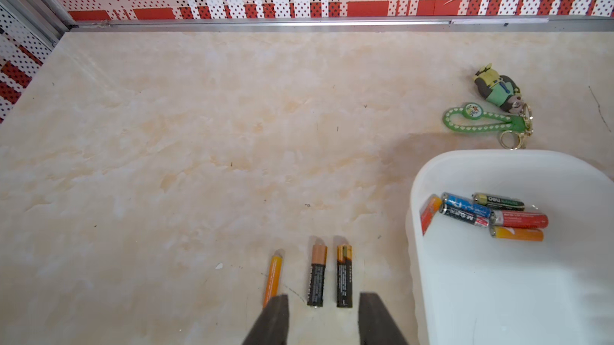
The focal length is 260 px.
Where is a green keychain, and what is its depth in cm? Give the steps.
Pixel: (515, 125)
Edges: (446, 125), (531, 126)
Size in the image = √((531 - 446)² + (126 - 125)²) = 85 px
Real size ≈ 9.6 cm
Depth = focal length · real size / size in the image = 260 · 9.6 / 85 = 29.4 cm
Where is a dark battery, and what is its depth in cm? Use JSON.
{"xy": [344, 281], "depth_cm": 22.3}
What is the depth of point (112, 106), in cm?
34.0
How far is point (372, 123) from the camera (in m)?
0.313
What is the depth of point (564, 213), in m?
0.234
